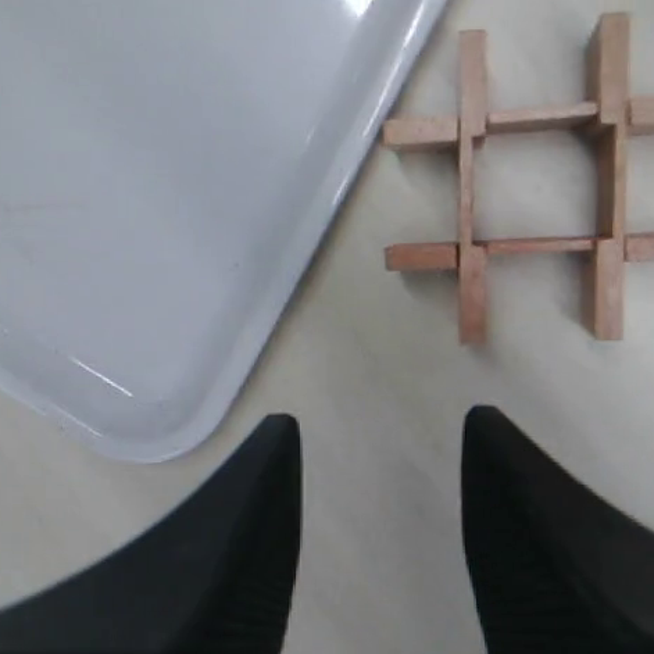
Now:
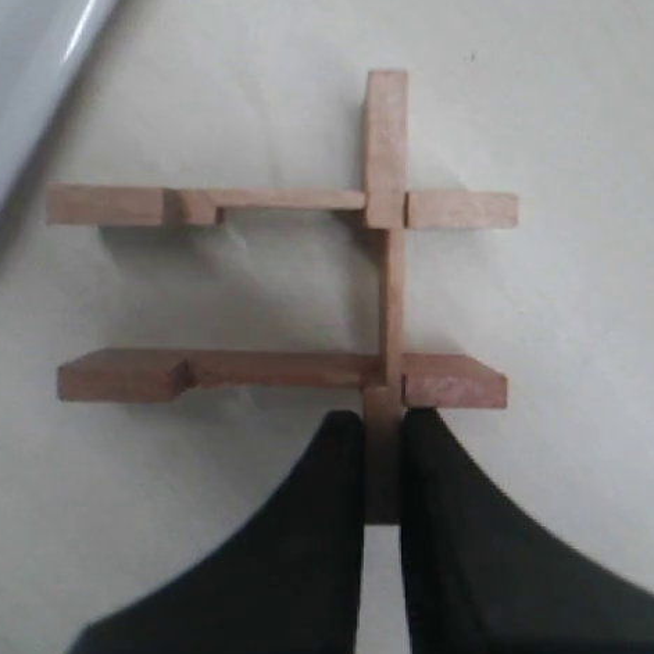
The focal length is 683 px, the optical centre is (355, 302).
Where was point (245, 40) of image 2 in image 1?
[507, 12]
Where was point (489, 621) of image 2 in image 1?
on the gripper
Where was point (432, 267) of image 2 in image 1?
[646, 169]
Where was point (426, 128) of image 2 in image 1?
[643, 63]
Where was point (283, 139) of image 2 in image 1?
[532, 79]
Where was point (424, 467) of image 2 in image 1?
on the gripper
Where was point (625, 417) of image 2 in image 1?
out of view
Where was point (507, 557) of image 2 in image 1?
on the gripper
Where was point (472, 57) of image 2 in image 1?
out of view
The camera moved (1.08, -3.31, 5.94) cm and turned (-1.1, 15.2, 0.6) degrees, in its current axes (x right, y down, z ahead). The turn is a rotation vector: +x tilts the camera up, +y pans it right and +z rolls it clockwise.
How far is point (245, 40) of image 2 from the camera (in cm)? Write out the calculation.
In image 1: (507, 12)
Lens distortion: small
Corrected for the turn = (507, 12) rotated by (1.1, -15.2, -0.6) degrees = (321, 2)
Parallax in x = 321 - 245 = 76 px
Pixels from centre = 321 - 355 = -34 px
Depth = (focal length * move right - pixels from centre * move ahead) / parallax = (683 * 1.08 - (-34) * 5.94) / 76 = (737.64 - (-201.96)) / 76 = 939.6 / 76 = 12.4 cm
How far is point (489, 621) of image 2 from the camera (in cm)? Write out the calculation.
In image 1: it moves with the camera, so can't triangulate
Depth by eye: about 5.6 cm
